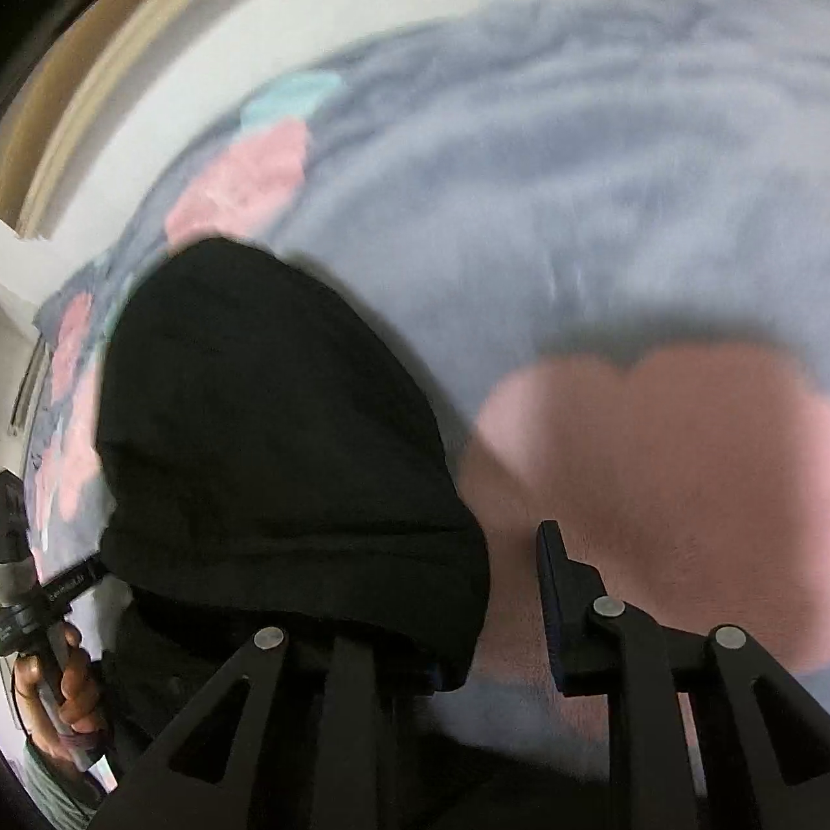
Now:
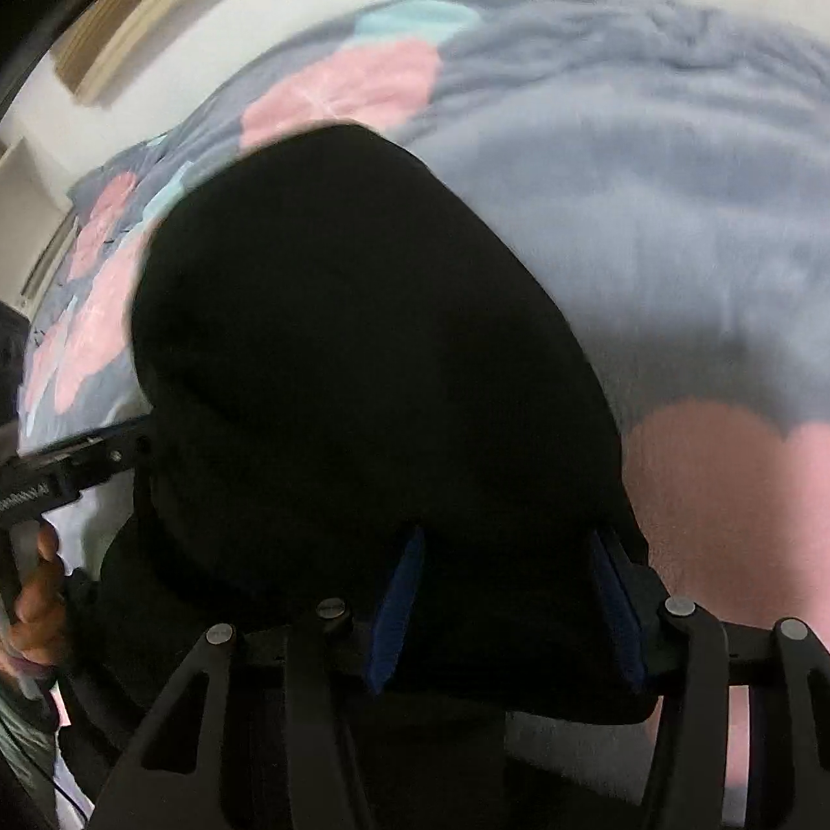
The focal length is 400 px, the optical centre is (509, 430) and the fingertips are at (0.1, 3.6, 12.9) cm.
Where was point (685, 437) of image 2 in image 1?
[526, 403]
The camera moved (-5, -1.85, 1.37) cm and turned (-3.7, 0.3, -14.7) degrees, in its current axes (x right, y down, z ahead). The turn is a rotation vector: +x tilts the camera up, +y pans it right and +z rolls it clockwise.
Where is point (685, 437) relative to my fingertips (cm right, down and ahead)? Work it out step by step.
Same point in image 1: (526, 403)
Lens distortion: too large to triangulate
Estimated depth ≈ 12.3 cm
Right of the camera ≈ 5.8 cm
Down from the camera ≈ 0.2 cm
Offset = (right, down, depth) - fingertips = (5.8, 0.2, 12.3) - (0.1, 3.6, 12.9) = (5.7, -3.4, -0.6) cm
Between the fingers? no
